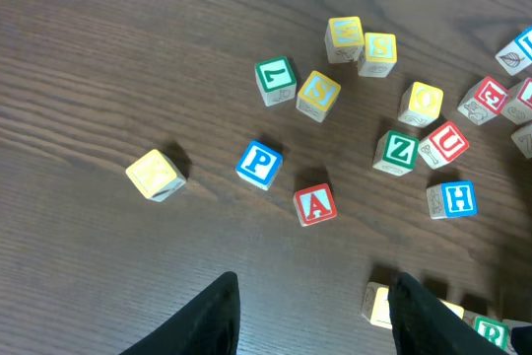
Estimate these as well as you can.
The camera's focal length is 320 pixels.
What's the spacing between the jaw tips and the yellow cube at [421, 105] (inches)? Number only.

9.6

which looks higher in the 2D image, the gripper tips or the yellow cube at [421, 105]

the yellow cube at [421, 105]

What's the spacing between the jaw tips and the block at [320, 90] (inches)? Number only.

8.7

